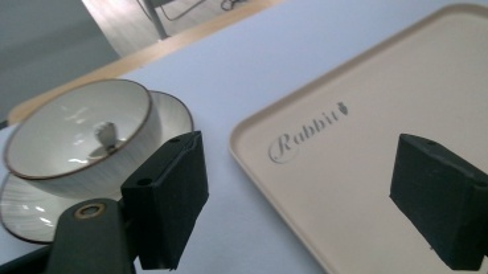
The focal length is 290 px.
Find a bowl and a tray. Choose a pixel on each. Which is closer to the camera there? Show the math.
Bowl: pixel (87, 137), depth ≈ 27.0 cm
Tray: pixel (454, 84), depth ≈ 30.1 cm
Compare the depths: 27.0 < 30.1
Closer to the camera: bowl
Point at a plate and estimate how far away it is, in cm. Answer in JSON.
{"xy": [32, 208], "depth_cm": 25.9}
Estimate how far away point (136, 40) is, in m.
1.98
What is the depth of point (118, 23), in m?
2.22
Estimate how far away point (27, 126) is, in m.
0.24
